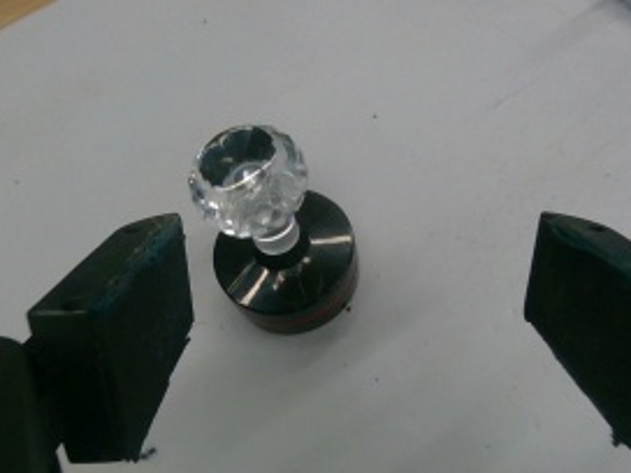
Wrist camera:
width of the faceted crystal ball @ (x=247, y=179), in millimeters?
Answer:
32 mm
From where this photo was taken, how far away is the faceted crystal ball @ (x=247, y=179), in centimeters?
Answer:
13.8 cm
